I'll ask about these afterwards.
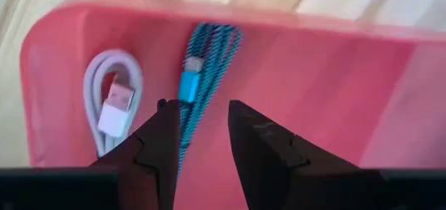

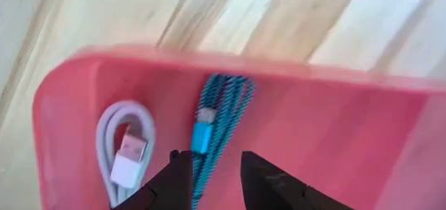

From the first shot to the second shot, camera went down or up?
Up

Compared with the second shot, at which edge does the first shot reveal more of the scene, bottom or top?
Bottom

